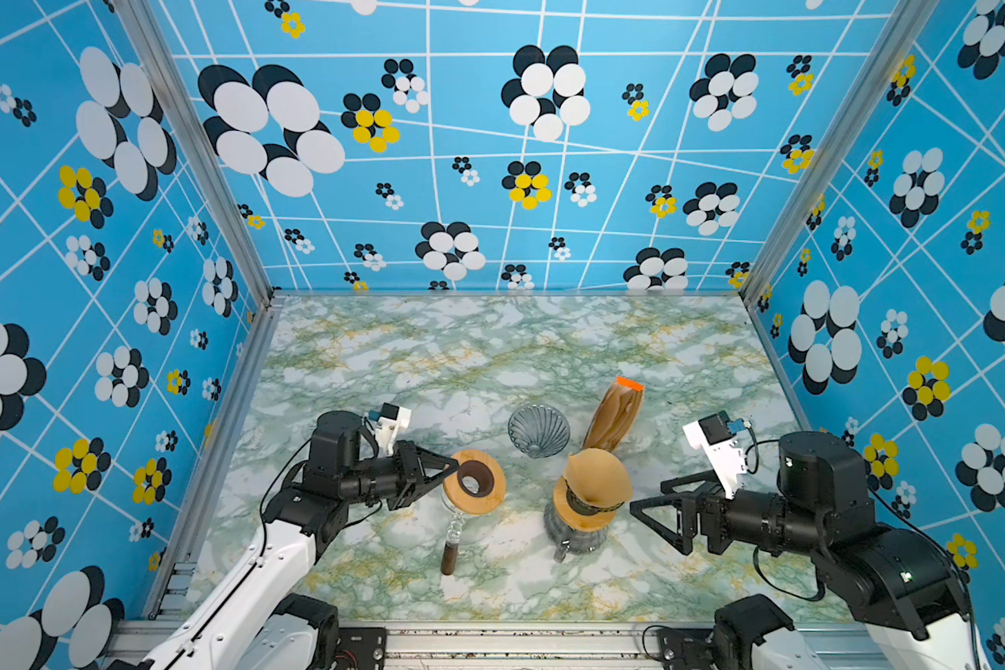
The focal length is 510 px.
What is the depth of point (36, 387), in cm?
63.7
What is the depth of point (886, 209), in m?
0.855
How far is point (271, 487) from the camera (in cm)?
64.1
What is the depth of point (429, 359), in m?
1.105
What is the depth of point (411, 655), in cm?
76.7
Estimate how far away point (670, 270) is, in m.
1.217
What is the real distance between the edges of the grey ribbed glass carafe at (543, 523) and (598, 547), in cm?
9.4
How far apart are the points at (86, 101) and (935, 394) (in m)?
1.311
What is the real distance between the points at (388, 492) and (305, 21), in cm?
75.0
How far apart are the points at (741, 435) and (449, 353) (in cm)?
65.8
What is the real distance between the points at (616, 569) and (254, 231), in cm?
99.7
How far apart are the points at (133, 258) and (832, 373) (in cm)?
126.2
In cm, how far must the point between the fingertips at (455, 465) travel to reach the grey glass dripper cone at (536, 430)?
23.5
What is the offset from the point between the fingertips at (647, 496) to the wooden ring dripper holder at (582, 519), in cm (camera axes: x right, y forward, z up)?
-5.4, 13.5, -7.7
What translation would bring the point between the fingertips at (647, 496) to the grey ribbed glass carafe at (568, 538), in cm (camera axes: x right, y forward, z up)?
-7.5, 14.4, -11.0
